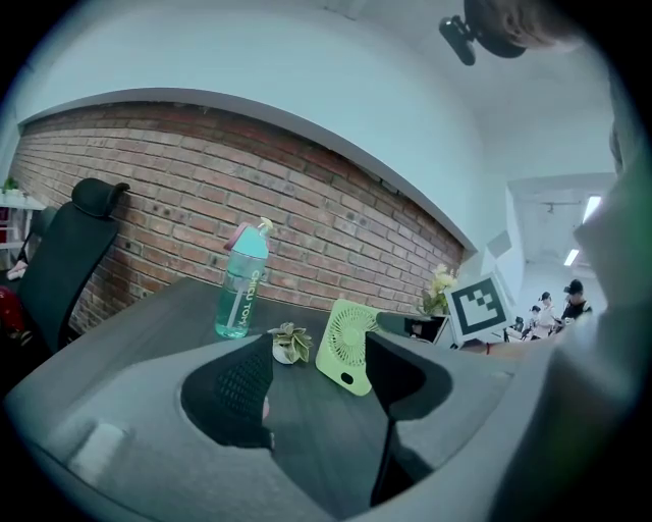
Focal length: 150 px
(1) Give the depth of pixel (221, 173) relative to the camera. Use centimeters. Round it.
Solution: Around 48 cm
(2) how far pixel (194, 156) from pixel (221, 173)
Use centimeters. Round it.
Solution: Around 15 cm
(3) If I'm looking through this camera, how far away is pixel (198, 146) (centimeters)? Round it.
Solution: Around 43 cm
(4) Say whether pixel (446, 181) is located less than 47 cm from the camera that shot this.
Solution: No
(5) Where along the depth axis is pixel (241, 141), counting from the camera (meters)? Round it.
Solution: Around 0.49 m
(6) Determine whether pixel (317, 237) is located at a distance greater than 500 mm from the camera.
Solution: Yes
